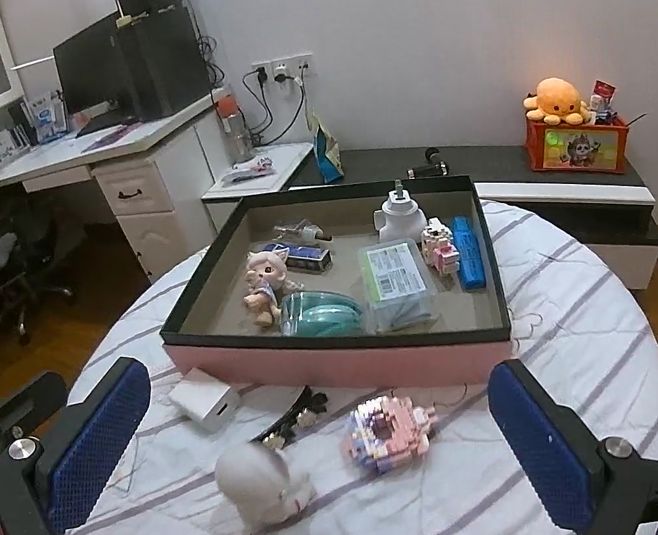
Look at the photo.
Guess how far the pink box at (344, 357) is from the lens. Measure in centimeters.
Its depth is about 29.0 cm.

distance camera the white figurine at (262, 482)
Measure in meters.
Estimated at 0.207 m.

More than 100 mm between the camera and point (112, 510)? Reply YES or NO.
YES.

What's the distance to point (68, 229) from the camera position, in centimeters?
The depth is 219.9 cm.

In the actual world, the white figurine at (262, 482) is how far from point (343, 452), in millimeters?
About 77 mm apart.

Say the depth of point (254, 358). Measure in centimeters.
Approximately 31.0 cm.

